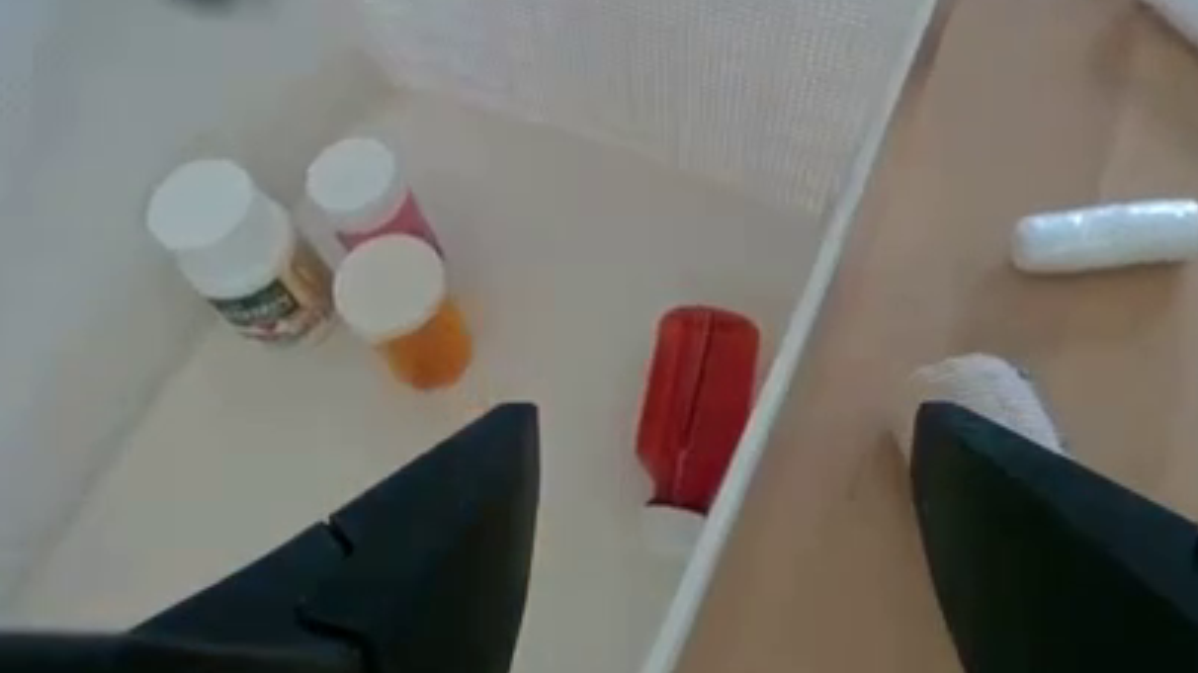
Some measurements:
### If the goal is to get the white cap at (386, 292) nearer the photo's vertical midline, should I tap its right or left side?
Left.

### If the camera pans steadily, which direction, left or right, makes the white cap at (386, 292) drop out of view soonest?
Right.

